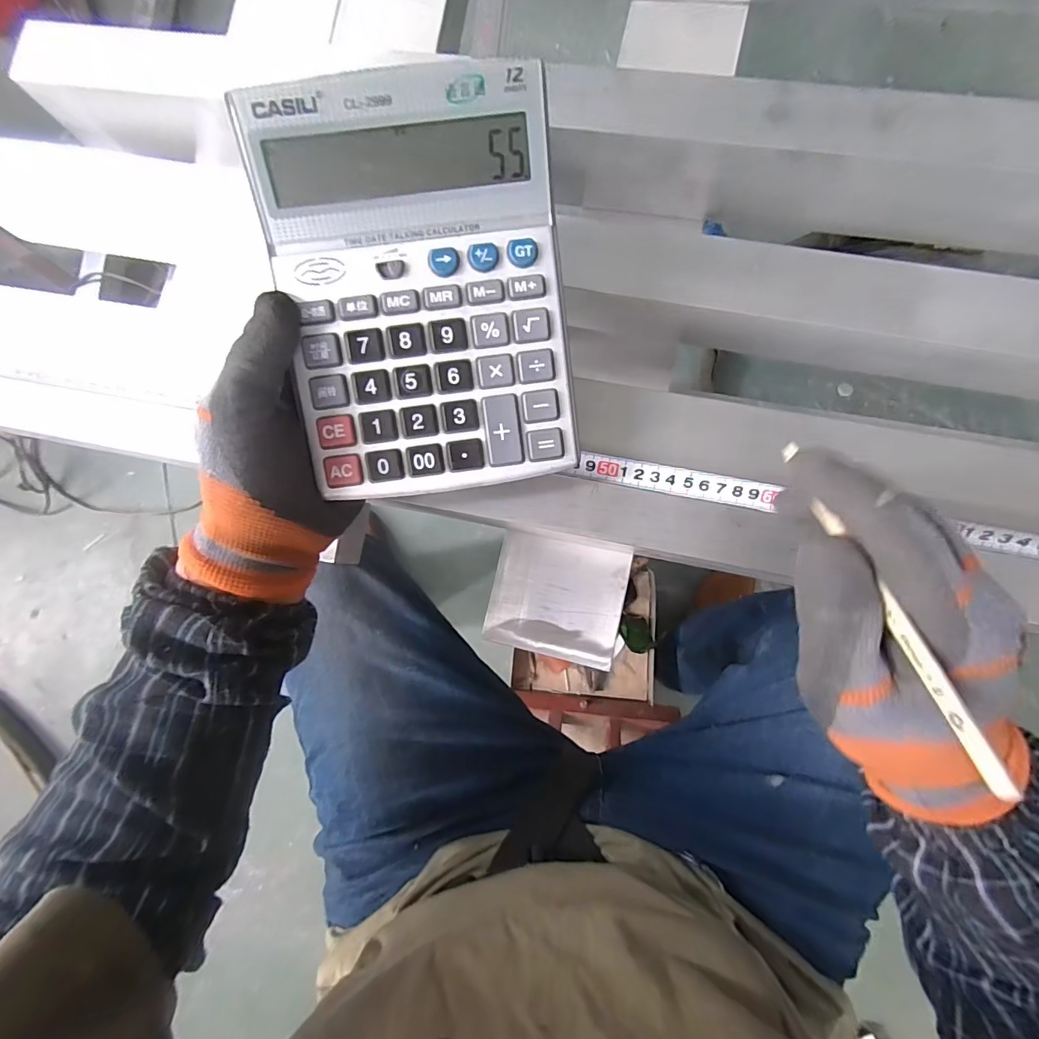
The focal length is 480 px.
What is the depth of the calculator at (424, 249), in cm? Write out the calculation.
Opposite edges: (382, 66), (447, 490)
Real size ~ 21.7 cm
Size in pixels = sqrt((447 - 382)**2 + (490 - 66)**2) = 429 px
Distance from the camera = focal length * real size / size in pixels = 480 * 21.7 / 429 = 24.3 cm
